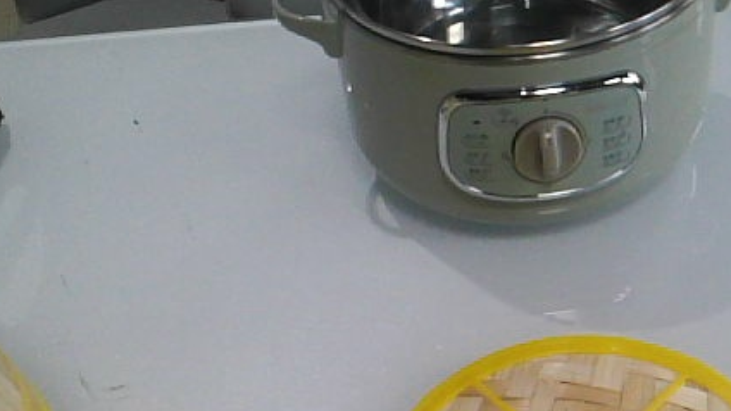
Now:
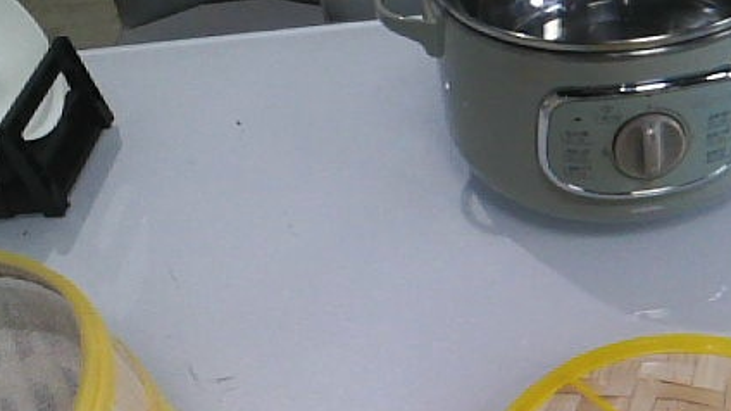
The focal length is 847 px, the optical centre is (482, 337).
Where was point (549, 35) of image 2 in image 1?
[452, 38]
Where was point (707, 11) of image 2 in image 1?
[606, 16]
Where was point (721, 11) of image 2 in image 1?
[619, 16]
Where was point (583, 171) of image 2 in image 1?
[484, 174]
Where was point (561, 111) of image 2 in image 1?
[460, 114]
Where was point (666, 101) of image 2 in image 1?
[562, 105]
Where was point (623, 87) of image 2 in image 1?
[523, 90]
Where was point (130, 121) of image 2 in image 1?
[21, 120]
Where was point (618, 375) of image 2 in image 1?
[519, 376]
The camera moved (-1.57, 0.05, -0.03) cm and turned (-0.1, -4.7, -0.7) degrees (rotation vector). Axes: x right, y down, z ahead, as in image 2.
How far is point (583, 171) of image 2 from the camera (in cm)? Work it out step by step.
Match in image 1: (484, 174)
Lens distortion: small
Corrected for the turn = (484, 174) rotated by (0.1, 4.7, 0.7) degrees = (556, 172)
Disparity in x = 556 − 583 = -27 px
Pixels from centre = 556 − 482 = 74 px
Depth = (focal length × move right − pixels from centre × move ahead) ÷ disparity = (847 × (-1.57) − 74 × (-0.03)) ÷ (-27) = (-1329.79 − (-2.22)) ÷ (-27) = -1327.57 ÷ (-27) = 49.2 cm
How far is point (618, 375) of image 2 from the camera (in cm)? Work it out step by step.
Match in image 1: (519, 376)
Lens distortion: small
Corrected for the turn = (519, 376) rotated by (0.1, 4.7, 0.7) degrees = (589, 376)
Disparity in x = 589 − 618 = -29 px
Pixels from centre = 589 − 482 = 107 px
Depth = (focal length × move right − pixels from centre × move ahead) ÷ disparity = (847 × (-1.57) − 107 × (-0.03)) ÷ (-29) = (-1329.79 − (-3.21)) ÷ (-29) = -1326.58 ÷ (-29) = 45.7 cm
